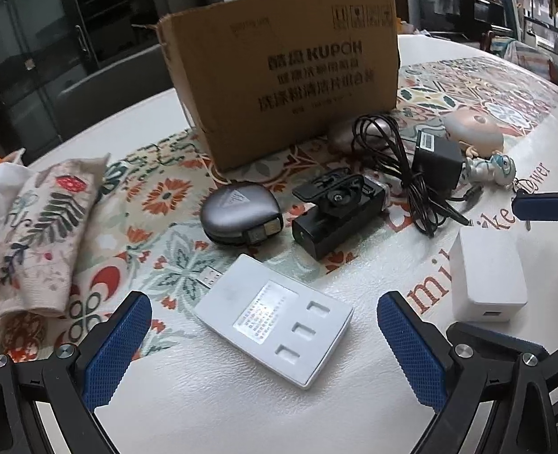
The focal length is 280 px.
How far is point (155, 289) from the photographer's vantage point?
0.565 ft

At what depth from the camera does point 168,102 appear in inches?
18.39

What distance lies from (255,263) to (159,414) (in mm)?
106

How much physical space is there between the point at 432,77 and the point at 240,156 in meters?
0.395

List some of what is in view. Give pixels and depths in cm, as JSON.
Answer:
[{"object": "patterned table cover", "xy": [222, 426], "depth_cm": 11.0}, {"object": "cardboard box", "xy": [285, 77], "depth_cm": 20.4}, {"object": "grey rounded case", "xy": [240, 214], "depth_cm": 17.3}, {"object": "white flat charger", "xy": [272, 320], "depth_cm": 13.1}, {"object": "clip mount", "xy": [336, 214], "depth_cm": 16.1}, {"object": "floral tissue pouch", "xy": [35, 233], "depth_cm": 15.6}]

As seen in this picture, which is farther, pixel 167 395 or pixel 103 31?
pixel 103 31

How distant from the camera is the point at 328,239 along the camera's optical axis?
0.538ft

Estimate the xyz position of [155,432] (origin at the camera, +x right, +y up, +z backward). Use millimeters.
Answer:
(-65, -113, -106)

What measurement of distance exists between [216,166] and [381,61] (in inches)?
7.88

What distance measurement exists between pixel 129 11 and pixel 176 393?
3.530 m

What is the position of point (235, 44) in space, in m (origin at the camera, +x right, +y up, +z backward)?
(-0.031, 0.134, -0.168)

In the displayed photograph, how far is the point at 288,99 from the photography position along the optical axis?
221 millimetres

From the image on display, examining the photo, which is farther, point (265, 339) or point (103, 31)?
point (103, 31)

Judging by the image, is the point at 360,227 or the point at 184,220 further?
the point at 184,220

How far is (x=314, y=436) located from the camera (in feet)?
0.334

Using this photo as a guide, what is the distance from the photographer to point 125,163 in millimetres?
314

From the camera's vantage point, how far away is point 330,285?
0.158m

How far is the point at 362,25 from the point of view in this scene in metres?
0.196
